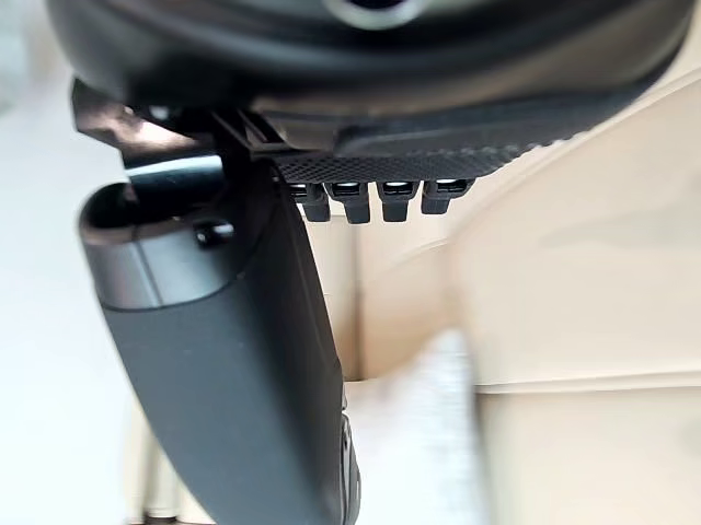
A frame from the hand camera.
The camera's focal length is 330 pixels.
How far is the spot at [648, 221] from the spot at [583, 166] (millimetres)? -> 88 millimetres or so.
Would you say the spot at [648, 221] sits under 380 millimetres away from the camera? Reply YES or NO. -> YES.
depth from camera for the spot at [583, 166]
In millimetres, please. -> Roughly 327 millimetres from the viewpoint.
